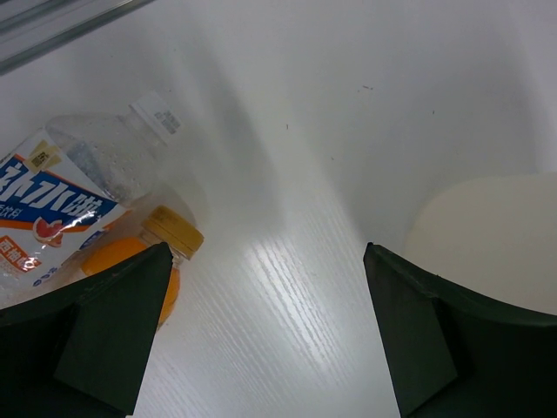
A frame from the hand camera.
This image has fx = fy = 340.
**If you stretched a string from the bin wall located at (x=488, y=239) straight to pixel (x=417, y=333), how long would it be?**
Looks like 10.3 inches.

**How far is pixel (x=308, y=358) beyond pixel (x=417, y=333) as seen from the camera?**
About 7.5 inches further away.

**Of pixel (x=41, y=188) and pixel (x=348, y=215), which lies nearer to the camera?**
It's pixel (x=41, y=188).

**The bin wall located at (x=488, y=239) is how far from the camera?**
It's roughly 12.2 inches from the lens.

